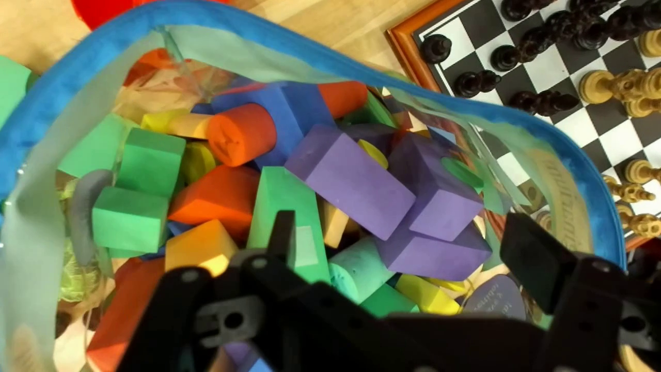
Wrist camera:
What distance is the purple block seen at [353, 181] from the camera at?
22.7 cm

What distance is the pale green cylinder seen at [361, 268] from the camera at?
26.1 cm

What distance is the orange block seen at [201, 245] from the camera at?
24.1 cm

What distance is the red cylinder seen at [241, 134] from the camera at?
24.0 cm

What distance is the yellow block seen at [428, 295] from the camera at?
28.4 cm

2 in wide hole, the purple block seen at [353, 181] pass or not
yes

